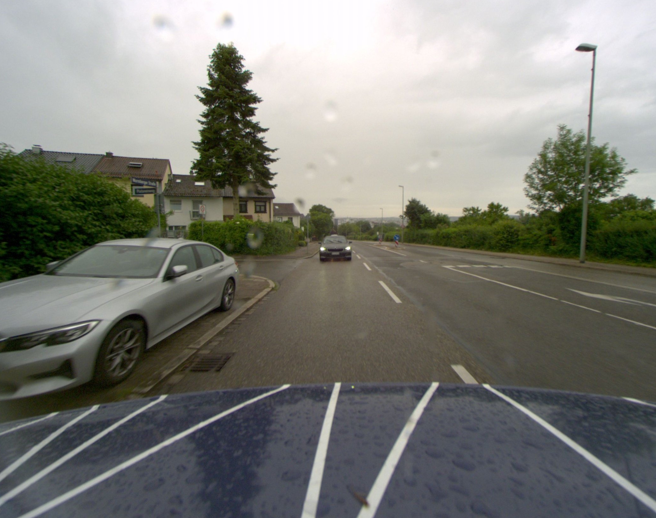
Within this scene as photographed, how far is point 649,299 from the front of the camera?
6.91 meters

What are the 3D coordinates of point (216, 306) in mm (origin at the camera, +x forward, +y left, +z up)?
(5445, 2036, -849)

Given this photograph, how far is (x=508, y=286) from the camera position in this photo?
8.39 metres

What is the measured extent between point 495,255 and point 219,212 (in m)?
28.0

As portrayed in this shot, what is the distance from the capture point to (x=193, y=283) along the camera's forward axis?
4.62 metres

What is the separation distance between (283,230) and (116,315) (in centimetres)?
1850

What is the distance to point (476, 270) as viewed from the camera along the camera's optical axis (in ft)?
38.8

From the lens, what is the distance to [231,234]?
721 inches

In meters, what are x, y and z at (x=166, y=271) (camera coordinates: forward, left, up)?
(4.87, 2.64, -0.19)

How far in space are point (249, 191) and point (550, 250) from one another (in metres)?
31.4

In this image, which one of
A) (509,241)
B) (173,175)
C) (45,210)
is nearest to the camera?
(45,210)

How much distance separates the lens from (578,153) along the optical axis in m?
15.4

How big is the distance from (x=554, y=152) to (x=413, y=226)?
35.2 metres

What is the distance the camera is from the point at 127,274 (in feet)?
16.6

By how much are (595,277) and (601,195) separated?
757 centimetres

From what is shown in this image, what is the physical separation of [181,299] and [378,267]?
34.7 feet

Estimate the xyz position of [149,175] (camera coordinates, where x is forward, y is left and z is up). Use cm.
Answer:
(3037, 1868, 882)

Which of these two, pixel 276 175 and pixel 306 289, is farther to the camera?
pixel 276 175

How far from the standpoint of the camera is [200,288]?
481 centimetres

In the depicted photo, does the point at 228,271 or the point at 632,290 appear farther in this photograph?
the point at 632,290

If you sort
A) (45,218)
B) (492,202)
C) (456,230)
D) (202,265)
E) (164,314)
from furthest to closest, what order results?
(492,202), (456,230), (45,218), (202,265), (164,314)

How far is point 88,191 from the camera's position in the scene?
8158 mm

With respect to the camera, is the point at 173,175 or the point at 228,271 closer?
the point at 228,271
